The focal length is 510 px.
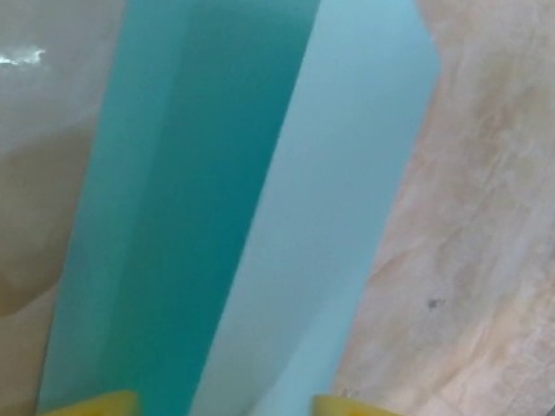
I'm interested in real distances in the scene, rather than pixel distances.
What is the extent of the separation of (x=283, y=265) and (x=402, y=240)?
5.7 centimetres

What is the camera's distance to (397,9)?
4.83 inches

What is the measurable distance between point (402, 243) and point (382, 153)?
0.126 ft

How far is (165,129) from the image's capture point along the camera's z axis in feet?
0.282

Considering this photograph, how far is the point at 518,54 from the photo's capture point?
0.180 meters

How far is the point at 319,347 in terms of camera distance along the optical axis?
147mm

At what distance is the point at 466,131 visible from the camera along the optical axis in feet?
0.559

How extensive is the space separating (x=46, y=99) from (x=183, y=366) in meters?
0.063

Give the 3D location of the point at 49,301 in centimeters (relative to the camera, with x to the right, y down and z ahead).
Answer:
(-3.8, 1.5, 7.9)

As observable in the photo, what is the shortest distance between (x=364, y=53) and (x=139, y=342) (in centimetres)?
8.0

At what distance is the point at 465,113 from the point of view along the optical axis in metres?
0.166

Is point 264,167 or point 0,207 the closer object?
point 0,207

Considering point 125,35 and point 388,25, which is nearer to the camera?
point 125,35

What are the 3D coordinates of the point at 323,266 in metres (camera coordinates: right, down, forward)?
(0.012, 0.015, 0.134)

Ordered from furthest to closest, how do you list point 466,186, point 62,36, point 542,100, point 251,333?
point 542,100 → point 466,186 → point 251,333 → point 62,36

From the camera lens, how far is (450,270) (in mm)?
199

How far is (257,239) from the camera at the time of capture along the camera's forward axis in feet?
0.365

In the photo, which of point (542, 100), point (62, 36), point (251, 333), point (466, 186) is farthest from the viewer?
point (542, 100)

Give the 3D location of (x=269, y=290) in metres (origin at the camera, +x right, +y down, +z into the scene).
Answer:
(-0.002, 0.020, 0.120)

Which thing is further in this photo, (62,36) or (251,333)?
(251,333)

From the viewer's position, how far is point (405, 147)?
0.476 ft

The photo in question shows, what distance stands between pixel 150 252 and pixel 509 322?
25.0cm
